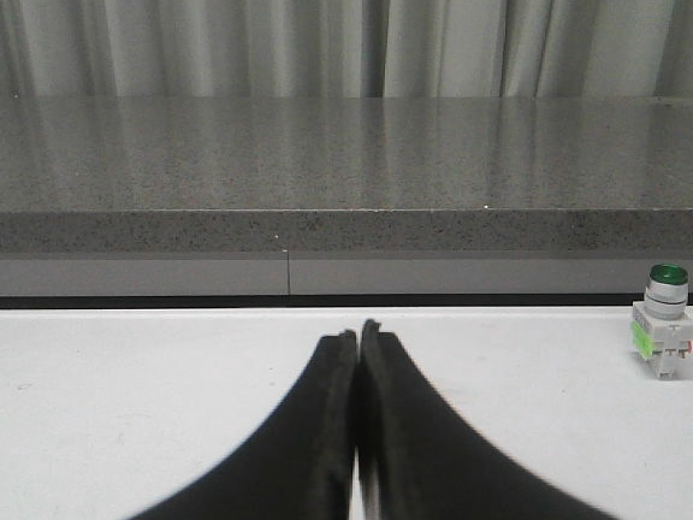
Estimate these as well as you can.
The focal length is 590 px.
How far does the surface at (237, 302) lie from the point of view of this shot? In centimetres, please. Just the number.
55.7

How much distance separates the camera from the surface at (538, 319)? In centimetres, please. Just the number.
52.3

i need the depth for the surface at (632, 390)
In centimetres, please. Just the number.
43.0

